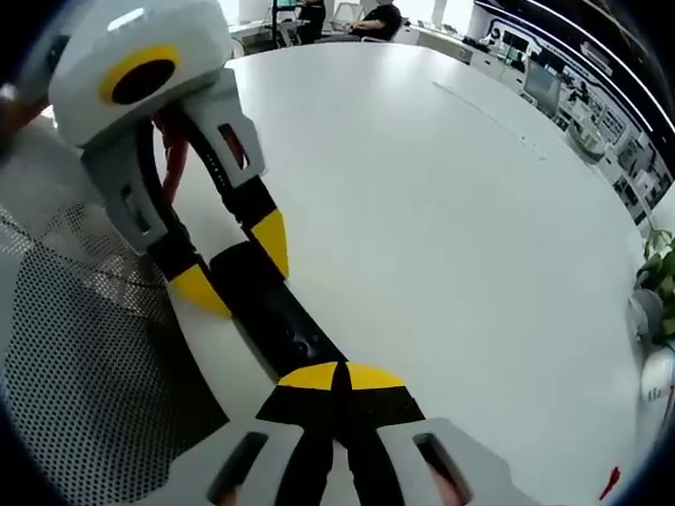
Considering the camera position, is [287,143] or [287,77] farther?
[287,77]

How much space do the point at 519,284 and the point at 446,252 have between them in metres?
0.086

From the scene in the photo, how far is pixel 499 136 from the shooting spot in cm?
30.8

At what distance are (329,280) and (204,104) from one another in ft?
0.437

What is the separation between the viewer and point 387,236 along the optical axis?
0.182 meters

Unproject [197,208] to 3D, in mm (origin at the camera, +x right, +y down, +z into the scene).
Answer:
(-128, -41, 188)

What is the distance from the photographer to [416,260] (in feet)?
0.571

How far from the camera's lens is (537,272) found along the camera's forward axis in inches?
7.00

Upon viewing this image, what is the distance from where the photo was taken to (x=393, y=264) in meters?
0.170

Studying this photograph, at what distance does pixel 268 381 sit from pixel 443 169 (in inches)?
10.21

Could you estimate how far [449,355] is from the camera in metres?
0.143

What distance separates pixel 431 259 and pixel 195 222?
202 millimetres

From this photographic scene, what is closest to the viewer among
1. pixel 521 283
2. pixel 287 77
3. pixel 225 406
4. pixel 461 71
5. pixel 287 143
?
pixel 225 406

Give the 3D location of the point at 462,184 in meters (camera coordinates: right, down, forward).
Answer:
(0.134, -0.075, 0.222)

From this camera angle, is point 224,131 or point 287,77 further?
point 287,77

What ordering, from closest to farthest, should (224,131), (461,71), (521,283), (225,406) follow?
(224,131) < (225,406) < (521,283) < (461,71)

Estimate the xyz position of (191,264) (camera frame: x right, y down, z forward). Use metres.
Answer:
(-0.090, 0.007, 0.126)

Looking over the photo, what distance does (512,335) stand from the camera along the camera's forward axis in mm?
150

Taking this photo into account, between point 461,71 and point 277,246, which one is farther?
point 461,71

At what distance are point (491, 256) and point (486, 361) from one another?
0.304 feet

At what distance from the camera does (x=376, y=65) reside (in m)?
0.432

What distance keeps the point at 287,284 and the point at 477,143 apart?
321 mm

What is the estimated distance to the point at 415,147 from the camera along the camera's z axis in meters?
0.247
